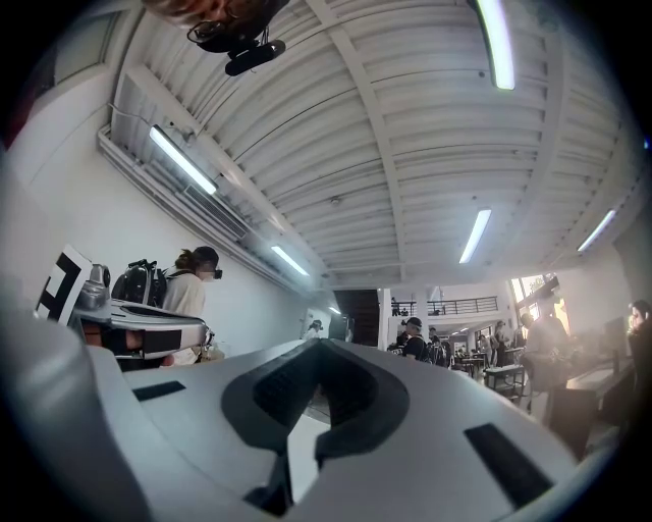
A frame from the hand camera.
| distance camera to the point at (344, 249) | 2.82 meters |
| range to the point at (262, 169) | 1.63 meters |
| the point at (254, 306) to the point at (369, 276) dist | 2.85 meters |
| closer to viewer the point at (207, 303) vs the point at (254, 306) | the point at (207, 303) |
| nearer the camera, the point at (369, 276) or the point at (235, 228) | the point at (235, 228) |
